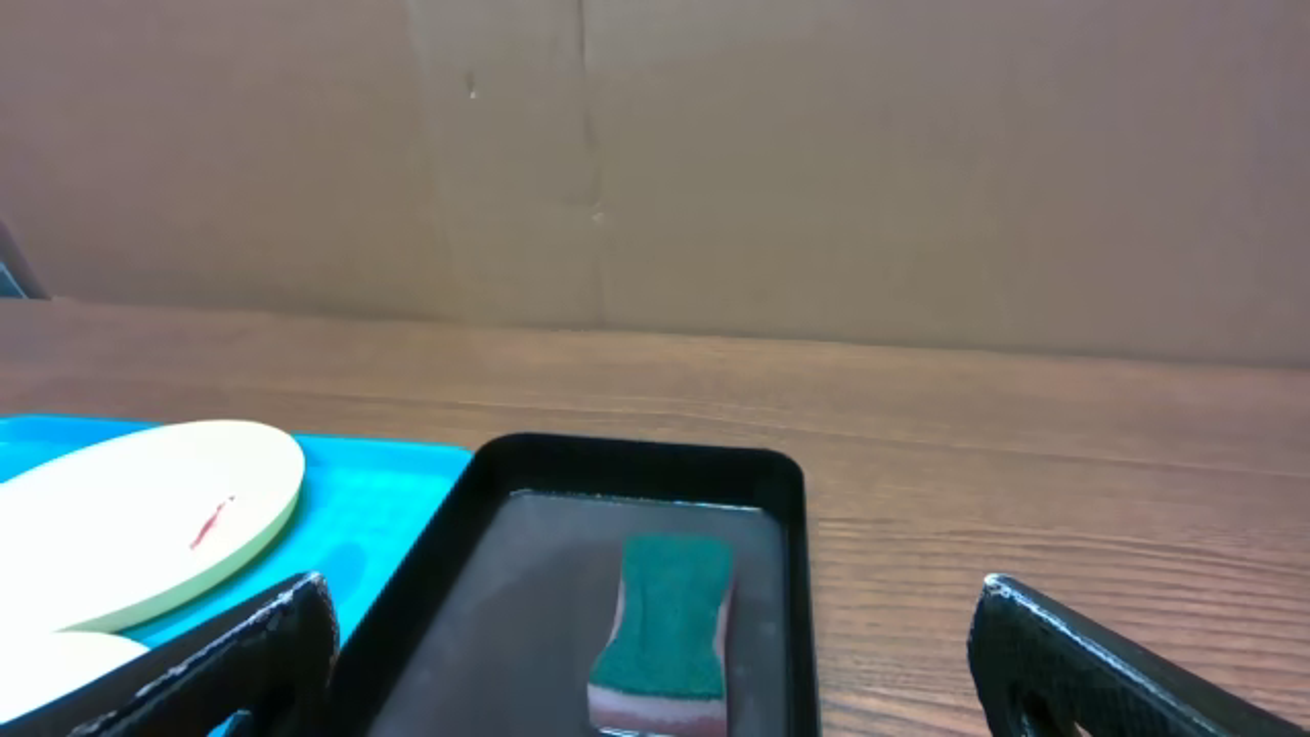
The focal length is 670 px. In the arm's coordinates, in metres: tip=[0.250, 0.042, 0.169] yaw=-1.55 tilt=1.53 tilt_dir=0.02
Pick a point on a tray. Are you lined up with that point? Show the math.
Tray: pixel (475, 645)
Where the gripper would land if it went straight down: below the image
Gap right in the image ≈ -0.085 m
Gap up in the image ≈ 0.148 m
Image right, in the arm's axes = (cos(yaw), sin(yaw)) = (cos(-1.55), sin(-1.55)) = (0.021, -1.000)
Image up, in the arm's axes = (-sin(yaw), cos(yaw)) = (1.000, 0.021)
Move = gap right * image right + gap up * image up = -0.085 * (0.021, -1.000) + 0.148 * (1.000, 0.021) = (0.146, 0.088) m
Goal = tip + move = (0.250, 0.042) + (0.146, 0.088) = (0.396, 0.130) m
Length of the move = sqrt(0.146^2 + 0.088^2) = 0.170 m
Lined up (within 0.02 m)? 0.170 >= 0.02, so no
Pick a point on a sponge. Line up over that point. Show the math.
Sponge: pixel (658, 684)
Where the gripper would land if it went straight down: below the image
Gap right in the image ≈ 0.000 m
Gap up in the image ≈ 0.105 m
Image right, in the arm's axes = (cos(yaw), sin(yaw)) = (cos(-1.55), sin(-1.55)) = (0.021, -1.000)
Image up, in the arm's axes = (-sin(yaw), cos(yaw)) = (1.000, 0.021)
Move = gap right * image right + gap up * image up = 0.000 * (0.021, -1.000) + 0.105 * (1.000, 0.021) = (0.105, 0.002) m
Goal = tip + move = (0.250, 0.042) + (0.105, 0.002) = (0.355, 0.044) m
Length of the move = sqrt(0.105^2 + 0.002^2) = 0.105 m
Lined up to begin with (within 0.02 m)? 0.105 >= 0.02, so no
